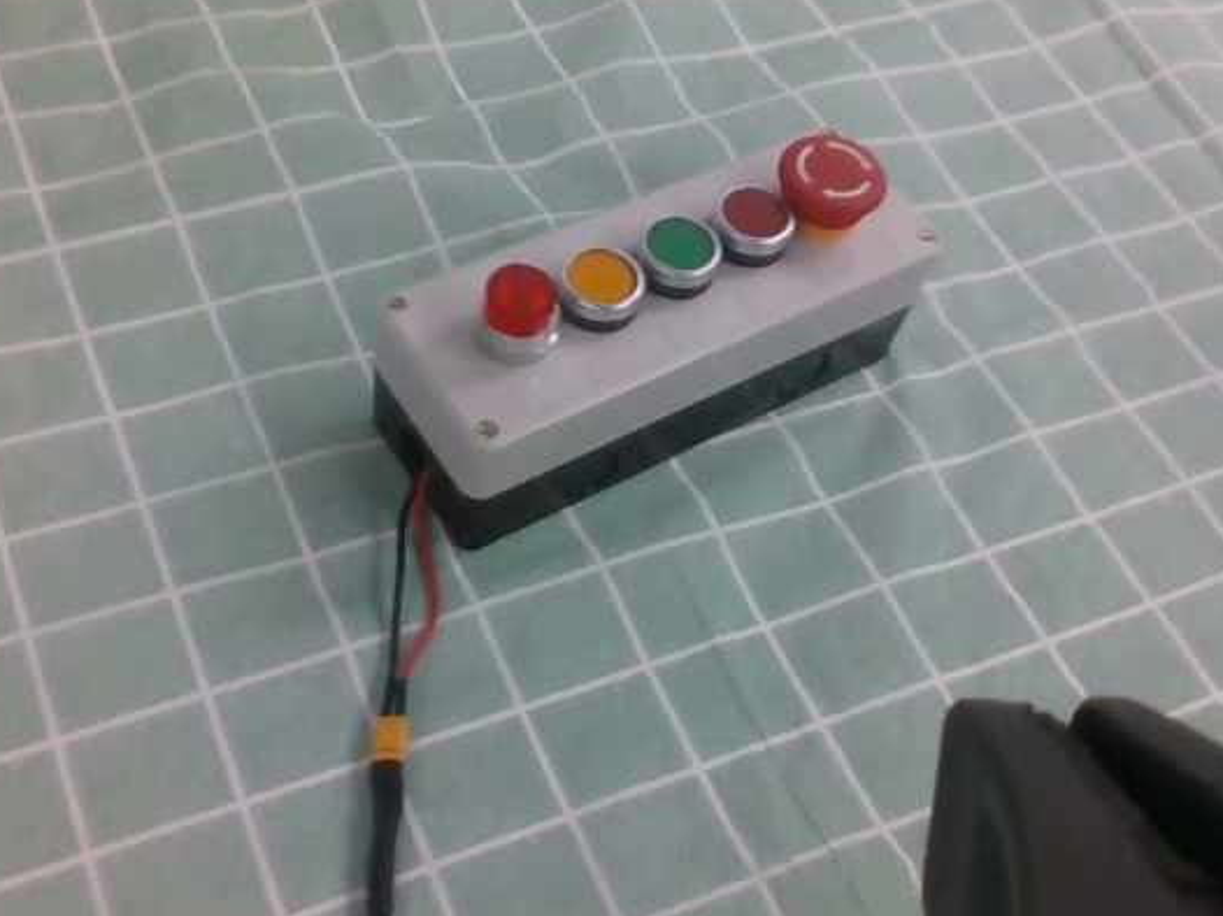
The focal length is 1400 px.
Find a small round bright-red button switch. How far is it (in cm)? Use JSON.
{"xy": [833, 177], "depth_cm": 49.8}
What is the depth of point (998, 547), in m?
0.52
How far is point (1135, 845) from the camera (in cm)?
9.1
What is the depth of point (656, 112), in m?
0.63
